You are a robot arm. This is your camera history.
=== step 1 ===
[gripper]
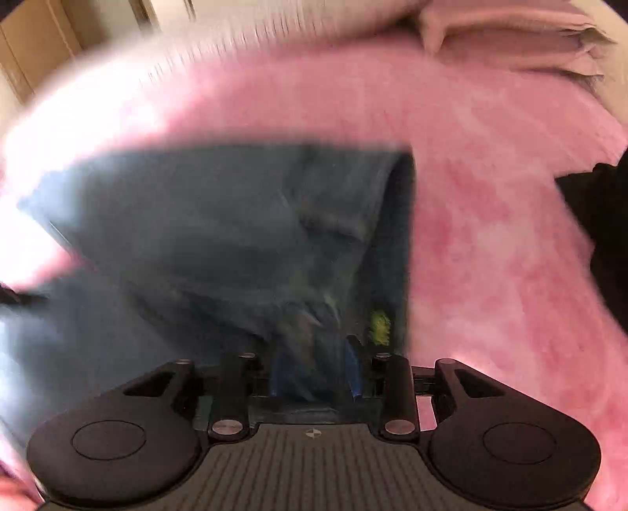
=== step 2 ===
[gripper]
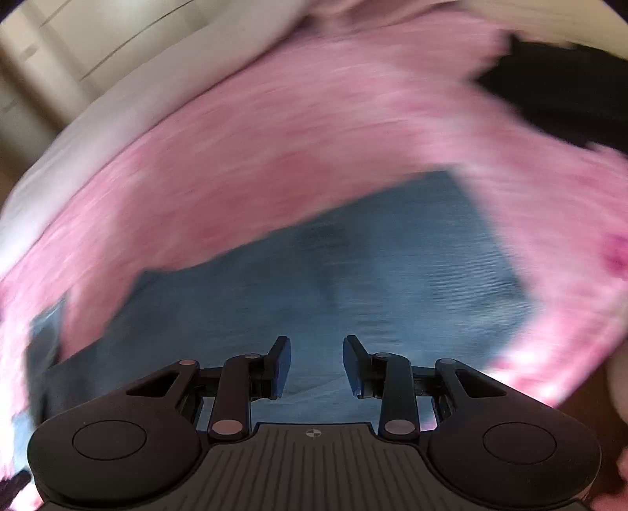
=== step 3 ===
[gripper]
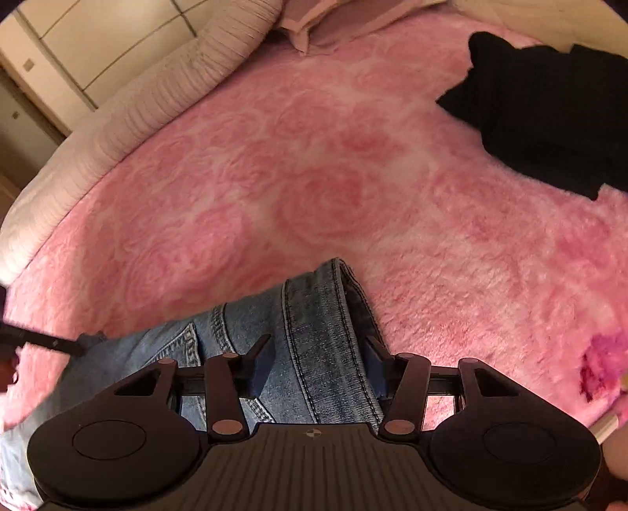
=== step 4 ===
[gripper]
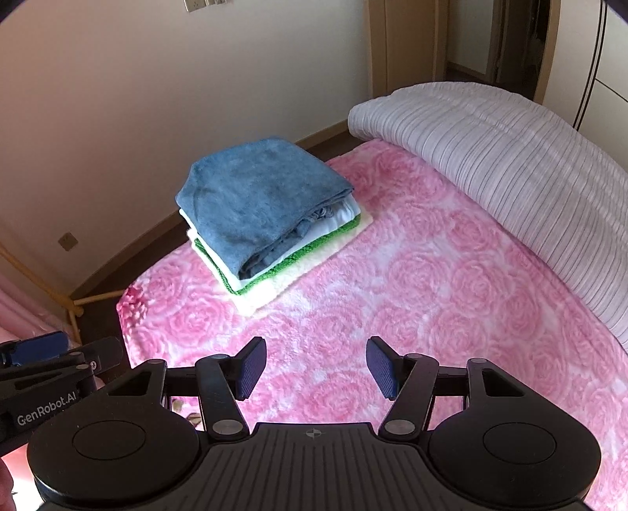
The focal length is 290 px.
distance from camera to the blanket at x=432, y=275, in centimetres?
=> 55.4
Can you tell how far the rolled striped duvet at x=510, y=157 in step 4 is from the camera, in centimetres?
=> 53.8
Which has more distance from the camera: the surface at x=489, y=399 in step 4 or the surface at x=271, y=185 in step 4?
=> surface at x=271, y=185 in step 4
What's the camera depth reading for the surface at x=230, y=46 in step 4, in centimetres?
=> 96.7
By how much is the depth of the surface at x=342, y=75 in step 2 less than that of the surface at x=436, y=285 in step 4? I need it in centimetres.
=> 11.9
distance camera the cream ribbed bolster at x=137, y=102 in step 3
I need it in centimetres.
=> 52.8
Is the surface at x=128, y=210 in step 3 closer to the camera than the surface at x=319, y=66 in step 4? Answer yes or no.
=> yes
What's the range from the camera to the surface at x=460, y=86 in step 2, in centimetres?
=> 33.8
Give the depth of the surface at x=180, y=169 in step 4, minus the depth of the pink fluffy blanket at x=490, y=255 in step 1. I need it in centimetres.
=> 104.6
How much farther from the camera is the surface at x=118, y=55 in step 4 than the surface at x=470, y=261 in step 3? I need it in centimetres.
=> 48.7
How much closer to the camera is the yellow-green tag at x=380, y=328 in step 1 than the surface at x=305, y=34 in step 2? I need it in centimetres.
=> 38.6
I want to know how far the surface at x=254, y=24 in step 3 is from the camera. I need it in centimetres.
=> 46.8
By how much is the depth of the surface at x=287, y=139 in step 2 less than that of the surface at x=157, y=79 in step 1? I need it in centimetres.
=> 13.3
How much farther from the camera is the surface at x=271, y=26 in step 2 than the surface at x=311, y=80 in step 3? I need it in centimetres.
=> 7.0
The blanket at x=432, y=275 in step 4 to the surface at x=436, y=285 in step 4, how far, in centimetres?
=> 2.2
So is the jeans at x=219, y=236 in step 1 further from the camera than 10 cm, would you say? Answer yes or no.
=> yes
